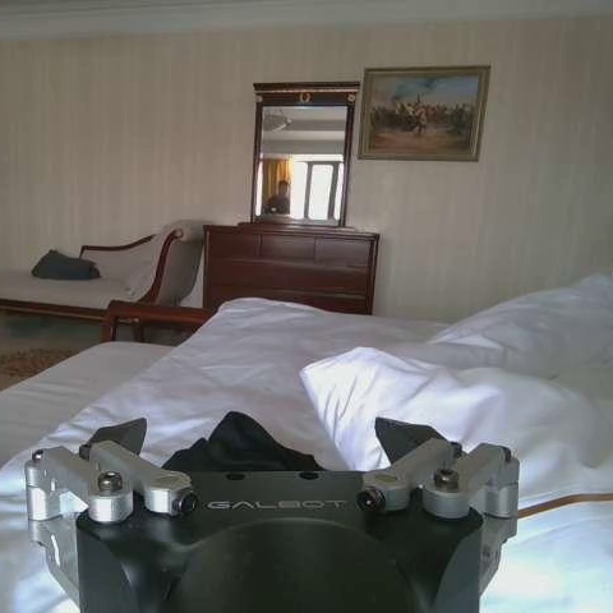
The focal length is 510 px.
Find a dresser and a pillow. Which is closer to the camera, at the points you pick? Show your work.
Dresser: pixel (318, 267), depth ~ 320.7 cm
Pillow: pixel (55, 264), depth ~ 377.8 cm
Comparison: 320.7 < 377.8
Closer: dresser
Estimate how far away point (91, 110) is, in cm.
384.9
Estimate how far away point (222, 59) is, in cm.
355.7
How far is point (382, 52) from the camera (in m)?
3.31
